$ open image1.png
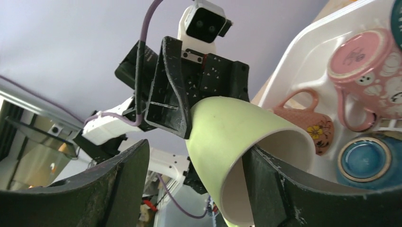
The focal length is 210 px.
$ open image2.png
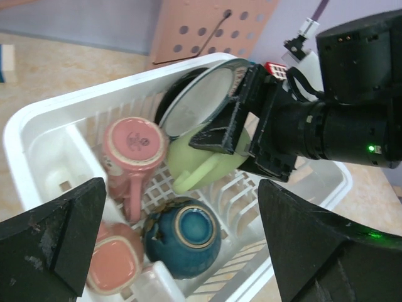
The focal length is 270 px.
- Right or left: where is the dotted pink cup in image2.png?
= left
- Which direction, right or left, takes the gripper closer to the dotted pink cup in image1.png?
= right
